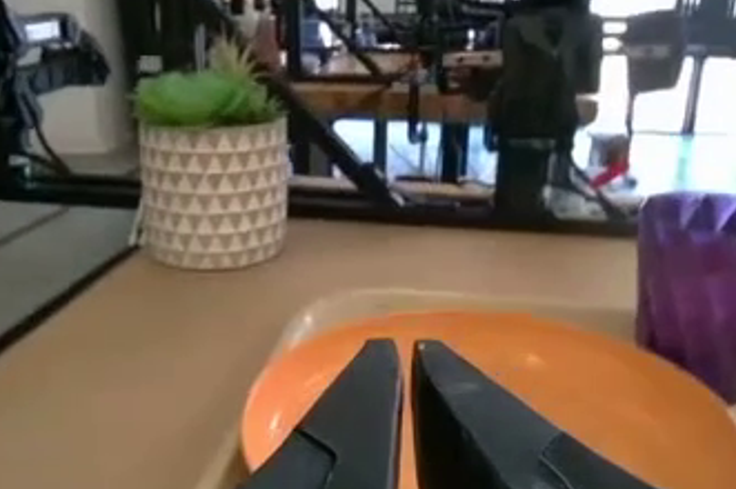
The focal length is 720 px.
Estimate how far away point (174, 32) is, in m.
0.764
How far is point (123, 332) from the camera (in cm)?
54.3
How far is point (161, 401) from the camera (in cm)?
45.2
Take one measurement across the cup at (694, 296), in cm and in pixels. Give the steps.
True span ~ 11.4 cm
Endpoints: (671, 361), (731, 196)
Span in pixels = sqrt((731 - 671)**2 + (361 - 196)**2) = 176 px
